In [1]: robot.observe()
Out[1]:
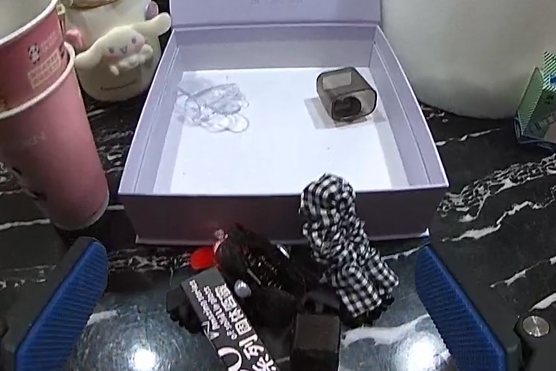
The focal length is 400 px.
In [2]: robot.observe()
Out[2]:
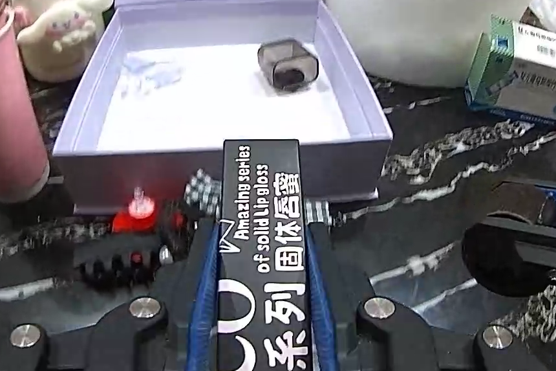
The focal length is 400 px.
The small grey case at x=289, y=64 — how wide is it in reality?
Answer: 5 cm
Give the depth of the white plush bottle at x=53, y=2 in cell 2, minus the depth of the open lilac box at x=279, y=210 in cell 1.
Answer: 7 cm
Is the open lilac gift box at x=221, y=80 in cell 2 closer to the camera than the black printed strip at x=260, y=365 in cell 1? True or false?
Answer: false
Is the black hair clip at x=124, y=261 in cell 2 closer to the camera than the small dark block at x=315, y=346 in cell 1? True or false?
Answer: false
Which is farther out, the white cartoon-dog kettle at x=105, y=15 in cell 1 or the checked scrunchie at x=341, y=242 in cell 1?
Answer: the white cartoon-dog kettle
